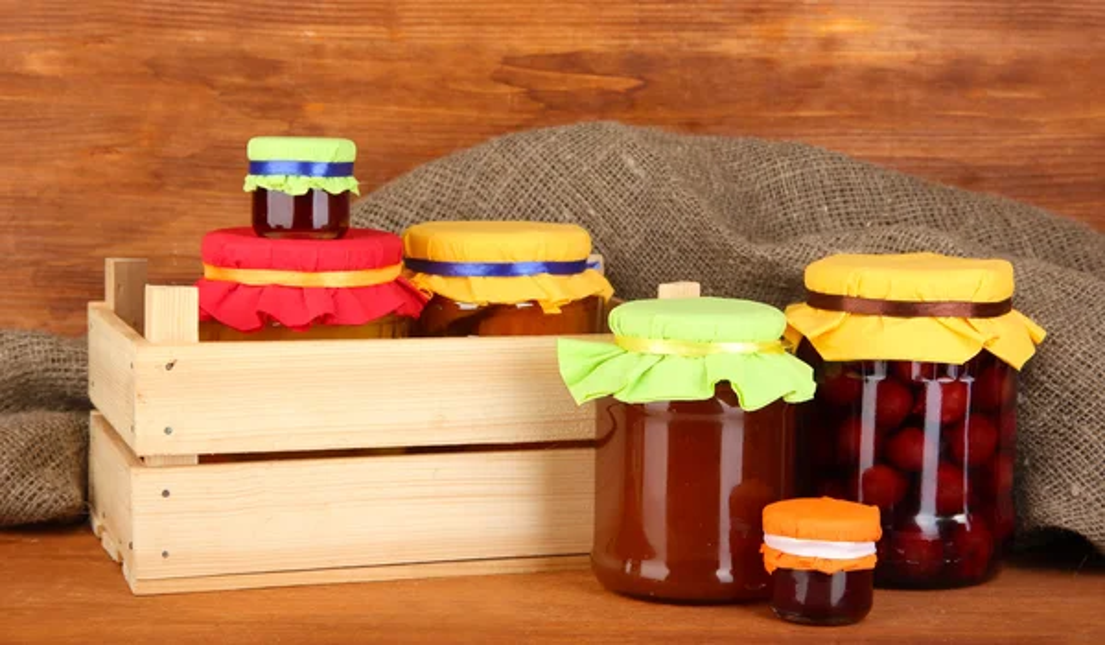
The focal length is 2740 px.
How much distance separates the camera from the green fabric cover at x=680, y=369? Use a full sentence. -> Relative to the camera, the green fabric cover at x=680, y=369 sits at a depth of 110.3 cm.
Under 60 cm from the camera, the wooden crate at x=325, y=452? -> No.
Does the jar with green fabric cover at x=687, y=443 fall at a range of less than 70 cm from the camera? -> No.
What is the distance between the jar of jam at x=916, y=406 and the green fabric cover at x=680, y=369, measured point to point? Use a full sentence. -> In the real scene, the jar of jam at x=916, y=406 and the green fabric cover at x=680, y=369 are separated by 11.7 cm, point to point.
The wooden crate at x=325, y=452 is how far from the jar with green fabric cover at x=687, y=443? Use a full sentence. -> A string stretched from the jar with green fabric cover at x=687, y=443 to the wooden crate at x=325, y=452 would measure 17.1 cm.
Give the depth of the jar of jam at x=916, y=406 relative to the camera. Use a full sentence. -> The distance from the camera to the jar of jam at x=916, y=406 comes out to 115.7 cm.
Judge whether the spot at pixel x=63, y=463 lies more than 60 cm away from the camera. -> Yes.
